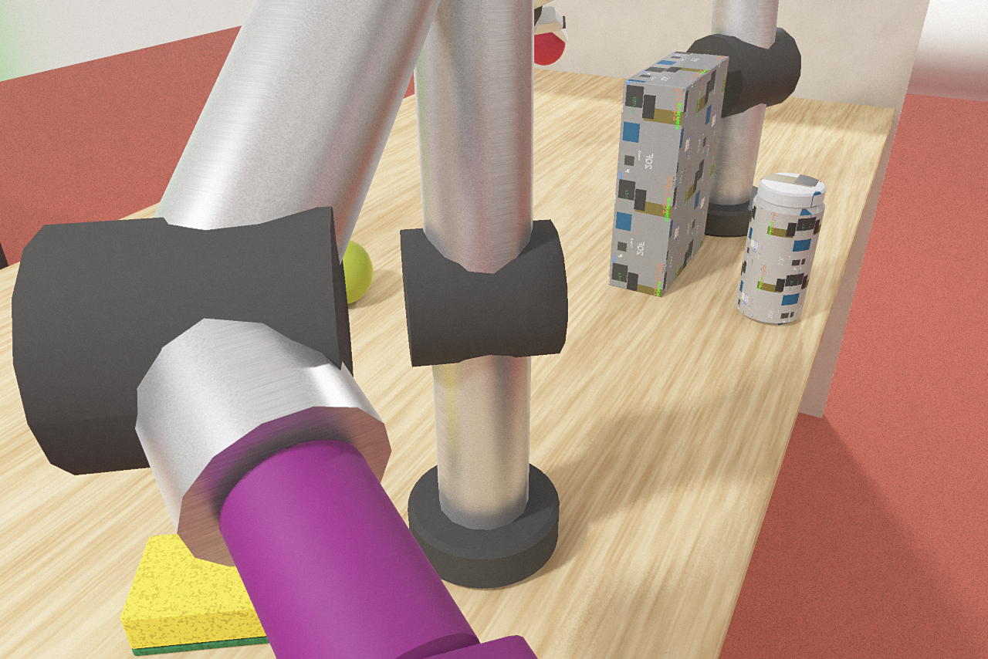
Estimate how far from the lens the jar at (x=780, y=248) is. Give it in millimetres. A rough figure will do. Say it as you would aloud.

seven hundred seventy-two millimetres

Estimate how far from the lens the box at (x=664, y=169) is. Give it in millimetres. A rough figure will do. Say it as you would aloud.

eight hundred four millimetres

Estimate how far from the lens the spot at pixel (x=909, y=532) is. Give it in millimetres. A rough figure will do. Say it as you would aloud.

one thousand five hundred seventy-five millimetres

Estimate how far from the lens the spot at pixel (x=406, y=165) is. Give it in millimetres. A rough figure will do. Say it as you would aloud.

one thousand two hundred fifty-six millimetres

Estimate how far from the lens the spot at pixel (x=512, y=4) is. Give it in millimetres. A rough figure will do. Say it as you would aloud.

three hundred seventy-four millimetres

